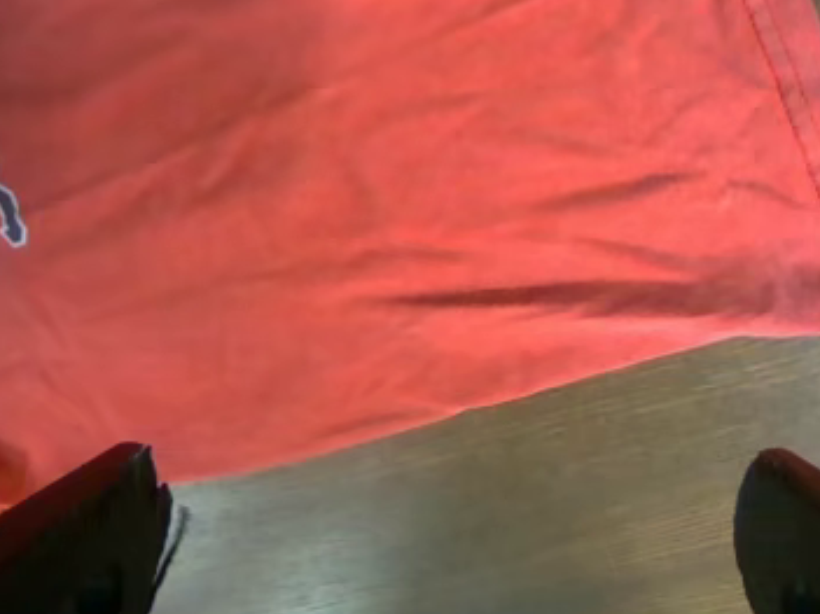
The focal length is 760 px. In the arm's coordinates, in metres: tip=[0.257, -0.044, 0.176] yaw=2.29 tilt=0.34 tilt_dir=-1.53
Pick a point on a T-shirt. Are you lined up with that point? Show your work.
T-shirt: at (281, 115)
Spot straight below the gripper: (590, 196)
Gap right in the image ≈ -0.121 m
Gap up in the image ≈ 0.025 m
Image right, in the arm's axes = (cos(yaw), sin(yaw)) = (cos(2.29), sin(2.29)) = (-0.659, 0.752)
Image up, in the arm's axes = (-sin(yaw), cos(yaw)) = (-0.752, -0.659)
Move = gap right × image right + gap up × image up = -0.121 × (-0.659, 0.752) + 0.025 × (-0.752, -0.659) = (0.061, -0.107) m
Goal = tip + move = (0.257, -0.044) + (0.061, -0.107) = (0.318, -0.151) m
Length of the move = √(0.061² + (-0.107)²) = 0.123 m
Lined up (within 0.02 m)? 0.123 ≥ 0.02, so no
